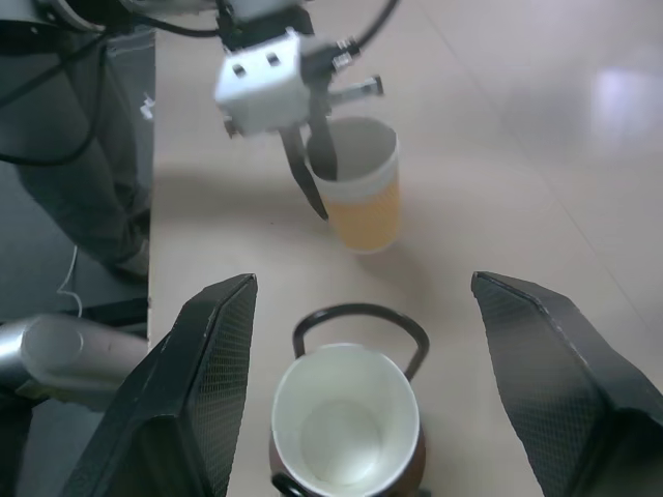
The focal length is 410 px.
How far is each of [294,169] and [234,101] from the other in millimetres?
84

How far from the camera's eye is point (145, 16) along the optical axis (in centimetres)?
30.0

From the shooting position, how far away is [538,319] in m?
0.07

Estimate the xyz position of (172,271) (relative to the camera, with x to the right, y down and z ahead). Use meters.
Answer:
(-0.135, 0.020, 0.358)

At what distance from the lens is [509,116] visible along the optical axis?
1.549 feet

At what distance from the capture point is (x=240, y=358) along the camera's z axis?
8.7cm

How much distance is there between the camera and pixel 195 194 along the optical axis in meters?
0.41

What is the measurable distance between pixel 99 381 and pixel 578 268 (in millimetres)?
491

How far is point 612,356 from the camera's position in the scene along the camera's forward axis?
65 mm

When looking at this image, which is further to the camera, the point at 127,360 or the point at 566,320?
the point at 127,360

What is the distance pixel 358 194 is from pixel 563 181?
0.26 m

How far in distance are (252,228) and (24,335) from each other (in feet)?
0.81

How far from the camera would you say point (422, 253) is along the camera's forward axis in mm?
366

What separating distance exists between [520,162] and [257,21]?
313 mm

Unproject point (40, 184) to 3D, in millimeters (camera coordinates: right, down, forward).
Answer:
(-598, -134, 847)

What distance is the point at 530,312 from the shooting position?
7.7 centimetres

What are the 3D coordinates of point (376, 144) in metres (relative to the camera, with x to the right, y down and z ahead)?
(0.037, -0.076, 0.299)

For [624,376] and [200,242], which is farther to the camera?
[200,242]

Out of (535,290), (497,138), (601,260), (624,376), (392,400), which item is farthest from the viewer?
(497,138)

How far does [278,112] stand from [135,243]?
1.02 metres

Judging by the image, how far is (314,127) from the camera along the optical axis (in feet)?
0.89

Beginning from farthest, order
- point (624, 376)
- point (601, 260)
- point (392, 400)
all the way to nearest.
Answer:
point (601, 260), point (392, 400), point (624, 376)

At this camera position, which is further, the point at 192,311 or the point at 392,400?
the point at 392,400
